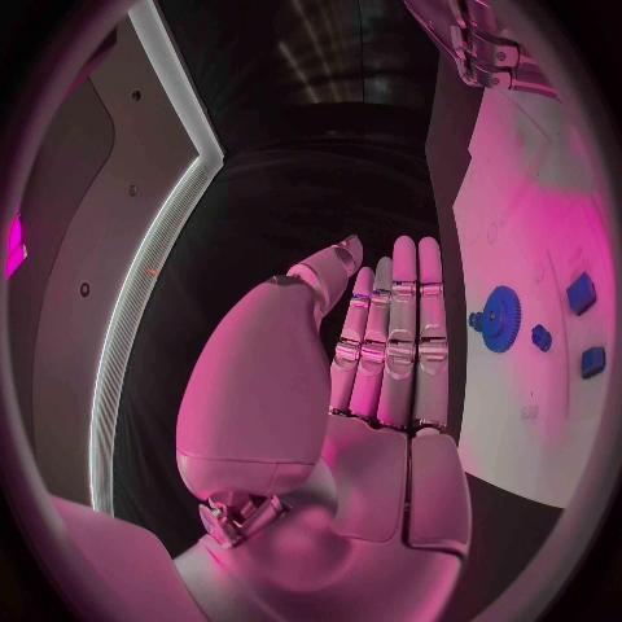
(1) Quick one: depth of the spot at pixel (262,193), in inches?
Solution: Roughly 42.3 inches
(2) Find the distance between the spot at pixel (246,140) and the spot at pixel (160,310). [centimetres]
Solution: Roughly 133.6 centimetres
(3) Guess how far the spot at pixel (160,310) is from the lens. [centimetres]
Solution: Roughly 99.4 centimetres
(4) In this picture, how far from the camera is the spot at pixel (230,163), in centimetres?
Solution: Roughly 131.8 centimetres
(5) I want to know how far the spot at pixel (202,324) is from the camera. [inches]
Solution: Roughly 35.2 inches
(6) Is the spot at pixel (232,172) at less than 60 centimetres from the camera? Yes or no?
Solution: No
